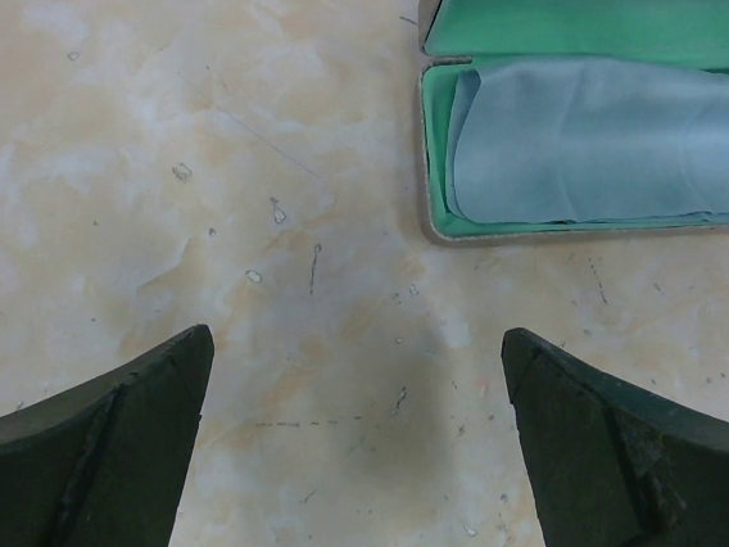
### From where this photo was taken, how far away is point (x=8, y=220)? Tell me briefly.
17.8 cm or so.

### Is the gap between the camera and point (x=60, y=321) smaller than 9.1 cm? Write 1 for yes and 0 for no.
0

### Along the viewing direction, how far away is point (x=422, y=360)? Answer in a sentence.
It's roughly 18.2 cm from the lens.

### Quick one: point (x=470, y=252) or point (x=523, y=430), which is farther out from the camera? Tell me briefly.
Point (x=470, y=252).

### Check whether the distance from the camera to point (x=372, y=385) exceeds 30 cm. Write 1 for yes and 0 for no.
0

### Looking at this photo, what's the depth of point (x=202, y=512)? Answer in a sentence.
That's 17.2 cm.

### If you measured straight from point (x=422, y=360) to point (x=60, y=321) with a ruler, what would you get? Tell me briefly.
About 13.1 cm, straight-line.

